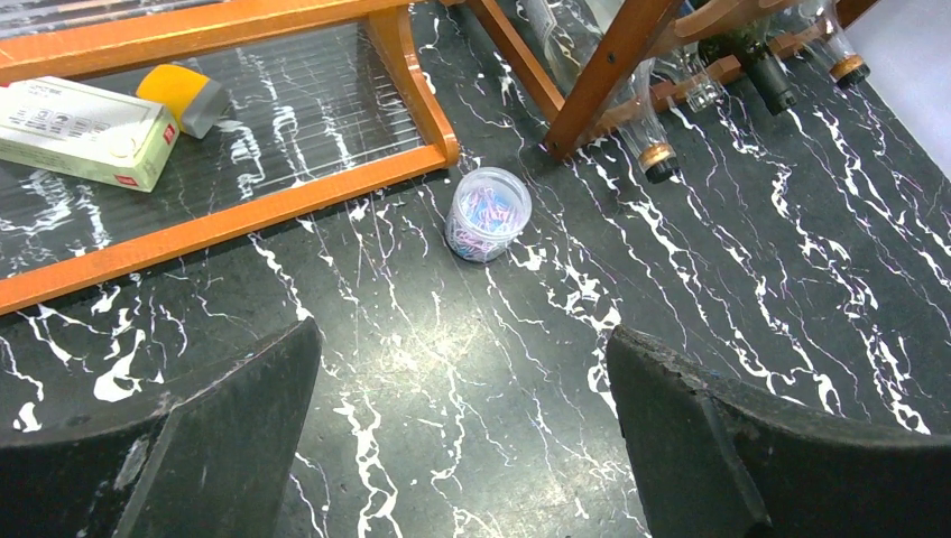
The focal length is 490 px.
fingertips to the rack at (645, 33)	27 centimetres
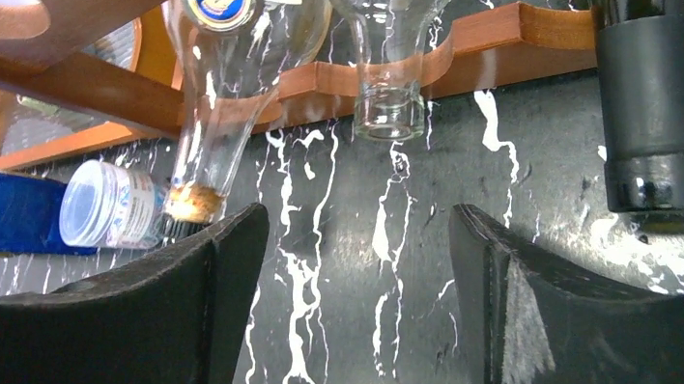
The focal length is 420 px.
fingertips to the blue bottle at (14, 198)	34 centimetres
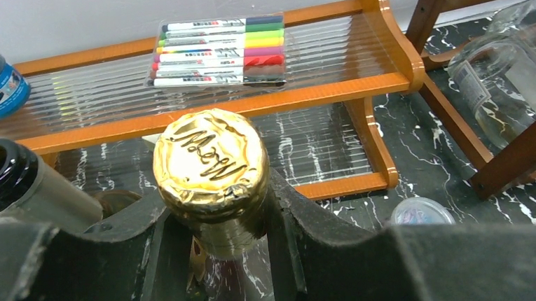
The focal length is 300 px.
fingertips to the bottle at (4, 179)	10 centimetres
